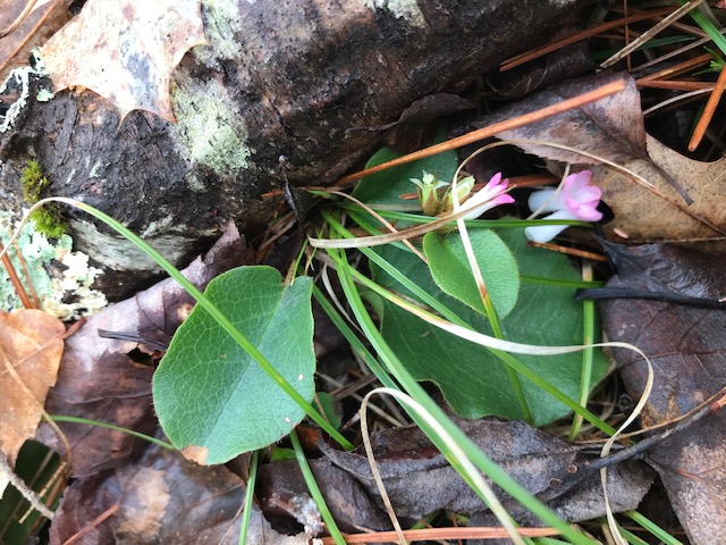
In the real world, the longest dimension of the flower cluster located at (497, 193) is about 4.2 centimeters.
End to end, the pink flower located at (565, 204) spans about 2.0 centimeters.
To fit around the glossy green leaf located at (473, 360), the fingers should spread 4.6 centimeters.
The pink flower located at (565, 204) is at a depth of 20.9 centimeters.
To grasp the green oval leaf located at (228, 374), the gripper must open about 3.5 centimeters.
The 3D distance between the glossy green leaf located at (473, 360) and the pink flower located at (565, 204) comes to 4.4 centimeters.
The true width of the pink flower located at (565, 204) is 1.0 centimeters.
